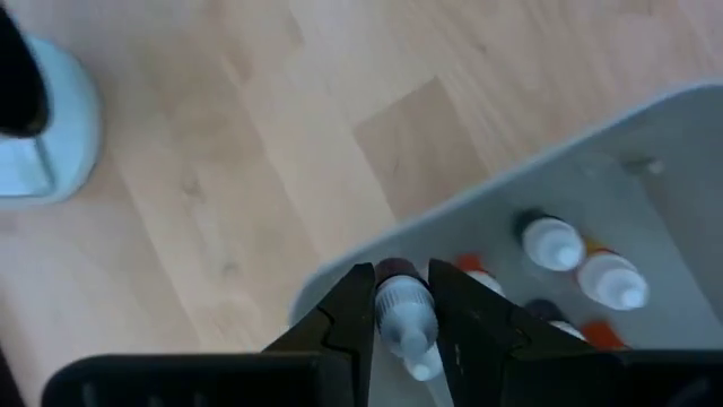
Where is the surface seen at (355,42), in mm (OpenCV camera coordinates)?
(-4, -80, 178)

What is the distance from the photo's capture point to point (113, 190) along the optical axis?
22.3 cm

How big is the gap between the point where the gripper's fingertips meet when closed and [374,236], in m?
0.072

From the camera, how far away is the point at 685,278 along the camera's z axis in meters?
0.145

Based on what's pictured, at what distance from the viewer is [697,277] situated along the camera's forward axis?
144 millimetres

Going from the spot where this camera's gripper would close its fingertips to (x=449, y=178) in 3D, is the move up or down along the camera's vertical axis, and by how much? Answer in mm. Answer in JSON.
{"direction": "up", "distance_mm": 32}

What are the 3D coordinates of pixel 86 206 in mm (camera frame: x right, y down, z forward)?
(-176, 0, 229)

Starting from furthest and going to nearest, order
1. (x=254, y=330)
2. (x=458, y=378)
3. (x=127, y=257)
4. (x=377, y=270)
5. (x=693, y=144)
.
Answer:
(x=127, y=257)
(x=254, y=330)
(x=693, y=144)
(x=377, y=270)
(x=458, y=378)

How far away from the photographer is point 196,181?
206 mm

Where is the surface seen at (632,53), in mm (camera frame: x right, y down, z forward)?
(109, -63, 147)

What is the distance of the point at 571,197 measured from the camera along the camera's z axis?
0.510ft

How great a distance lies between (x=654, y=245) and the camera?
0.147 m

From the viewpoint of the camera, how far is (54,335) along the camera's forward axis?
9.60 inches

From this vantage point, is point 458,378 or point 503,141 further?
point 503,141

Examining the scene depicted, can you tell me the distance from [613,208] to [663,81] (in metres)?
0.054

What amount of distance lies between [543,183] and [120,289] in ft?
0.814

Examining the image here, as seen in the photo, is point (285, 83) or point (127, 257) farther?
point (127, 257)

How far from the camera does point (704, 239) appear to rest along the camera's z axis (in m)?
0.144

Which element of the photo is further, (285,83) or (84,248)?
(84,248)

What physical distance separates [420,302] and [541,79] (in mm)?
123

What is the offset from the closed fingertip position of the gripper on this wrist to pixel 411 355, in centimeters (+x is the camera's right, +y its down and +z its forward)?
(0.1, 1.4, -2.8)

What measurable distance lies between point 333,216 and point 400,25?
0.097m

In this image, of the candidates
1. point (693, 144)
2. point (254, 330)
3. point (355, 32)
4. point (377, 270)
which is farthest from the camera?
point (254, 330)

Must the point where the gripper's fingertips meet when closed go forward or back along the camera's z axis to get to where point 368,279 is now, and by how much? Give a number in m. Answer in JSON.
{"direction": "back", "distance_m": 0.019}

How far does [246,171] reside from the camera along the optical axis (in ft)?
0.647

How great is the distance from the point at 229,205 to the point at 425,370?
134mm
